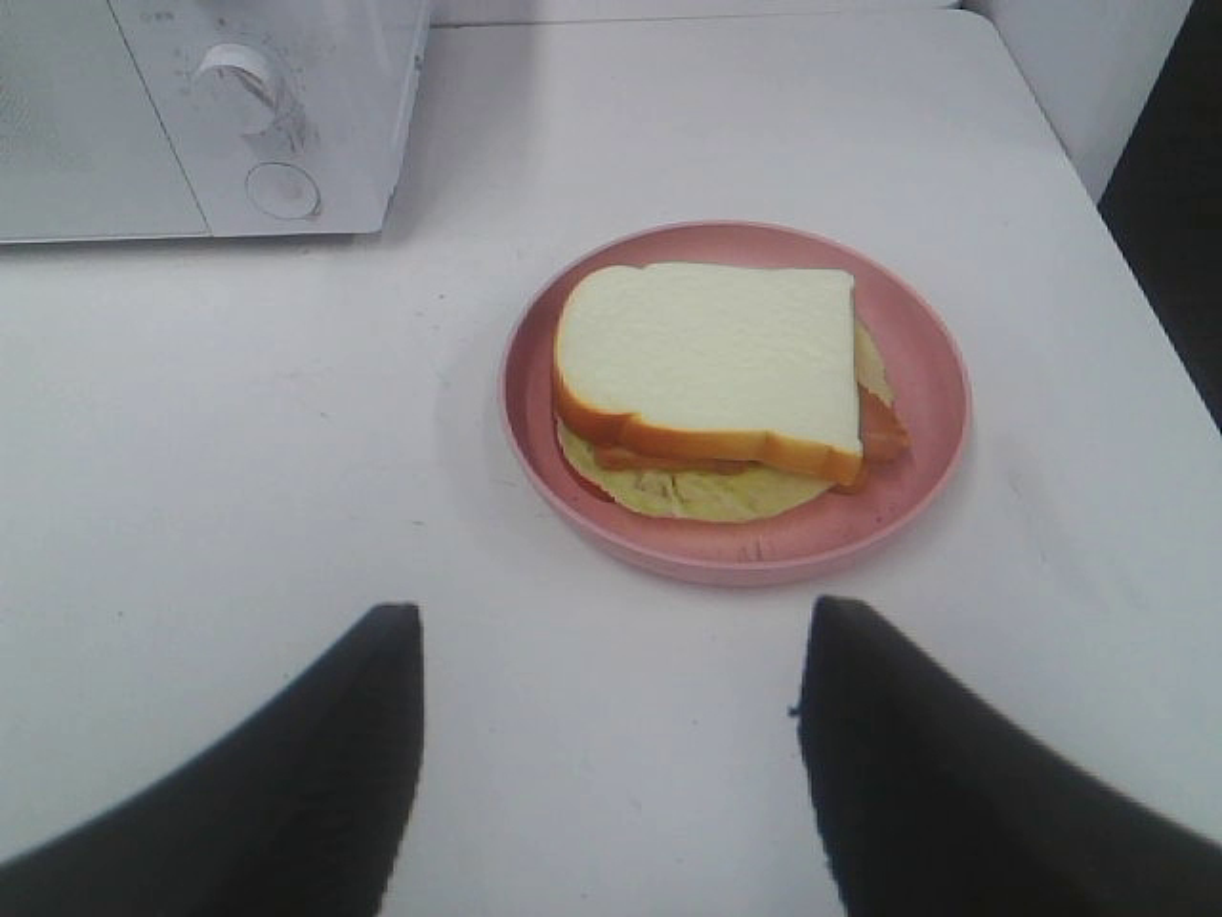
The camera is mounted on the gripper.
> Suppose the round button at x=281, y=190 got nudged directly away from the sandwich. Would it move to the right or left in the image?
left
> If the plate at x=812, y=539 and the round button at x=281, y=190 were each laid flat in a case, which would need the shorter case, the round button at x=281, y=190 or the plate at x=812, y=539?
the round button
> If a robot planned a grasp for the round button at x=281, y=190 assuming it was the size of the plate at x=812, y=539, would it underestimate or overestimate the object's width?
overestimate
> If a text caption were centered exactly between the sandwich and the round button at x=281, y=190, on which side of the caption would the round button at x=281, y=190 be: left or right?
left
